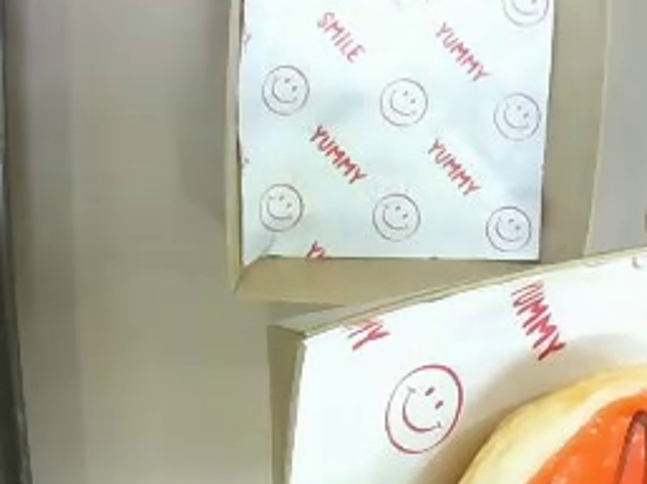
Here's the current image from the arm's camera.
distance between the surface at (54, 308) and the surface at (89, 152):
63 mm.
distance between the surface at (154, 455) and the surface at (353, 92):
166 mm.
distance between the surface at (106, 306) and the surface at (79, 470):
72 mm.
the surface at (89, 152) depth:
337 mm.
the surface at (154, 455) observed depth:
362 mm.
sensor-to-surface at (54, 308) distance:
347 mm.
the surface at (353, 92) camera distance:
339 mm.
